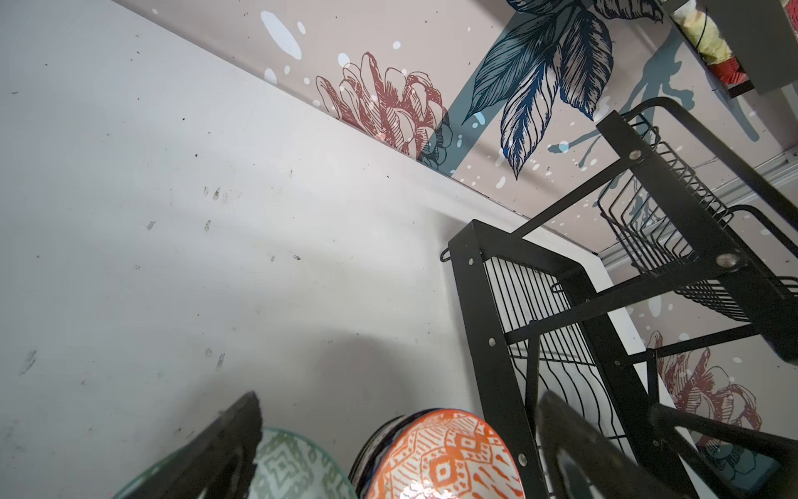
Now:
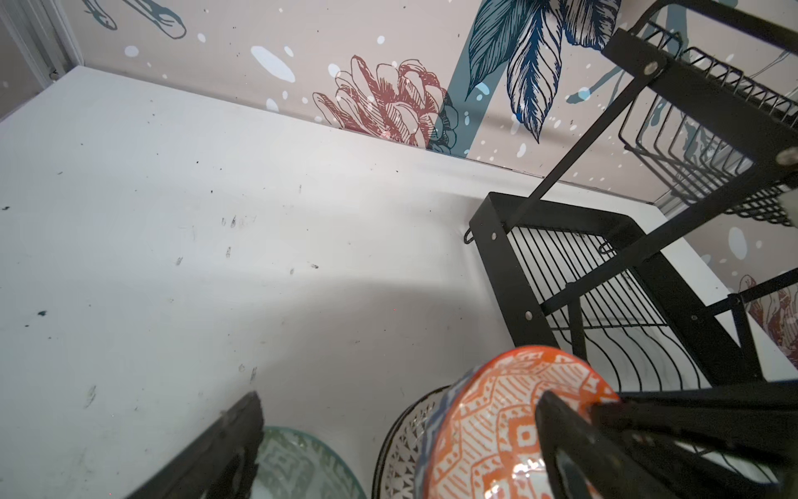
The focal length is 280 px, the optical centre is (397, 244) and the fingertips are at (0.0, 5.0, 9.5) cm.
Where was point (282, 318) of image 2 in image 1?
[257, 306]
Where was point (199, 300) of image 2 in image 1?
[169, 273]
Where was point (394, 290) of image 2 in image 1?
[371, 295]
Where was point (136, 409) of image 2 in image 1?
[83, 383]
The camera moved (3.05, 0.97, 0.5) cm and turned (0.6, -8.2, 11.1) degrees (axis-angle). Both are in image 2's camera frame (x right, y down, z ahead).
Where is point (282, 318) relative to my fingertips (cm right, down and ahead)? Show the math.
Match in image 1: (257, 306)
Lens distortion: small
With the camera's turn undone = (257, 306) rotated by (-0.6, 8.2, -11.1) degrees = (317, 326)
Parallax in x = 317 − 282 = 35 px
Pixels from centre = 317 − 397 = -80 px
Depth = (focal length × move right − pixels from centre × move ahead) / parallax = (280 × 3.05 − (-80) × 0.5) / 35 = (854 − (-40)) / 35 = 894 / 35 = 25.5 cm
Right of the camera ≈ -10.5 cm
Down from the camera ≈ 6.4 cm
From the fingertips = (right, down, depth) − fingertips = (-10.5, 6.4, 25.5) − (0.0, 5.0, 9.5) = (-10.5, 1.4, 16.0) cm
Between the fingers? no
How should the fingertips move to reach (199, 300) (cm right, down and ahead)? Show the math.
Match in image 1: (169, 273)
Lens distortion: small
With the camera's turn undone = (169, 273) rotated by (-0.6, 8.2, -11.1) degrees = (237, 309)
Parallax in x = 237 − 199 = 38 px
Pixels from centre = 237 − 397 = -160 px
Depth = (focal length × move right − pixels from centre × move ahead) / parallax = (280 × 3.05 − (-160) × 0.5) / 38 = (854 − (-80)) / 38 = 934 / 38 = 24.6 cm
Right of the camera ≈ -17.4 cm
Down from the camera ≈ 4.7 cm
From the fingertips = (right, down, depth) − fingertips = (-17.4, 4.7, 24.6) − (0.0, 5.0, 9.5) = (-17.4, -0.3, 15.1) cm
Between the fingers? no
